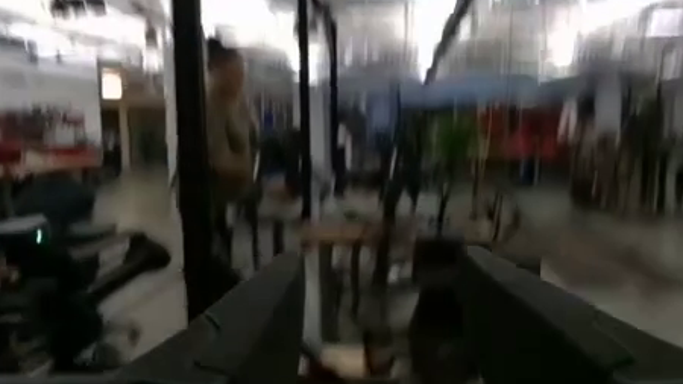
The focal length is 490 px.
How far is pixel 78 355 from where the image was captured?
0.783 metres

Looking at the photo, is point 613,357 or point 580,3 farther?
point 580,3

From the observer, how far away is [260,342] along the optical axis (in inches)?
2.63

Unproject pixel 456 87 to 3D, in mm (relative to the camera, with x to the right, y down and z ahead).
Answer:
(1133, -1035, 4840)

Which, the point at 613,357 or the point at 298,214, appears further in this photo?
the point at 298,214

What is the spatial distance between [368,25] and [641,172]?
2.998 m

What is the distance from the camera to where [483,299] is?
0.328 feet

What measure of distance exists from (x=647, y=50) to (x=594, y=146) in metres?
0.988

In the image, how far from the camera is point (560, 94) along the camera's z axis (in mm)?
4794

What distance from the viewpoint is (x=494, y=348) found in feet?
0.311

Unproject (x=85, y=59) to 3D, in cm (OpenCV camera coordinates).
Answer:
(-240.3, -124.1, 459.3)

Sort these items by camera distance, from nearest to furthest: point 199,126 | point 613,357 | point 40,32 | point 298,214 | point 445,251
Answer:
1. point 613,357
2. point 445,251
3. point 199,126
4. point 298,214
5. point 40,32

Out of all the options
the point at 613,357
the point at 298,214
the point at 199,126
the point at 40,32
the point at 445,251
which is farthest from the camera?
the point at 40,32

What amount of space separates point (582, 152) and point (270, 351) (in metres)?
5.339

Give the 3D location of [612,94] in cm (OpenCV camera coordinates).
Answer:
(262.9, -94.2, 471.8)

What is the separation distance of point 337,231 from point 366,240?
0.139 m

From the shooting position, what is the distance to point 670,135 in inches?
180.18

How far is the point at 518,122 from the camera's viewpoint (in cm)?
486.4

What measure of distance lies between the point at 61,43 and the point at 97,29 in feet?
1.135

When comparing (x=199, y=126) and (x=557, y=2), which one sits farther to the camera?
(x=557, y=2)

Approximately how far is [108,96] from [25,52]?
0.747 metres

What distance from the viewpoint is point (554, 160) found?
16.015ft

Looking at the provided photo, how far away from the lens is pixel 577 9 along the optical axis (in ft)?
15.304
